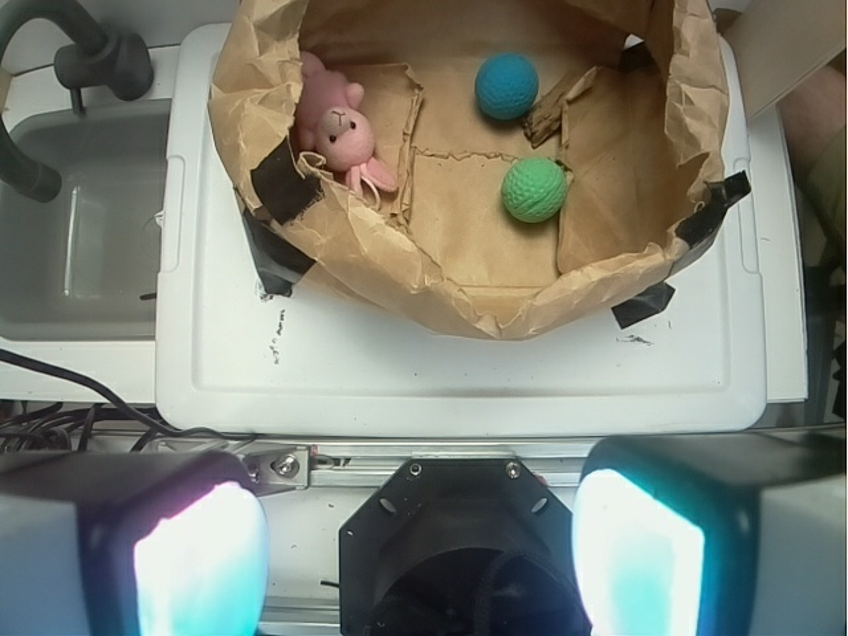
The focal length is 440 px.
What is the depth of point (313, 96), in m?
0.271
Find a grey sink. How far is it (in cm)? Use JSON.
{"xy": [80, 225], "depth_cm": 32.3}
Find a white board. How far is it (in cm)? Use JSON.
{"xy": [437, 372], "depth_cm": 28.7}
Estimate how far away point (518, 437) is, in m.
0.284
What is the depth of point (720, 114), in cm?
19.2
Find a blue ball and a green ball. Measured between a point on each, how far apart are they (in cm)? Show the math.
Blue ball: at (506, 86), depth ≈ 26.7 cm
Green ball: at (537, 190), depth ≈ 26.2 cm
Difference in the image plane ≈ 6.9 cm
Depth difference = 26.7 - 26.2 = 0.5 cm
Straight-line distance = √(difference in the image plane² + depth difference²) = √(6.9² + 0.5²) = 6.9 cm
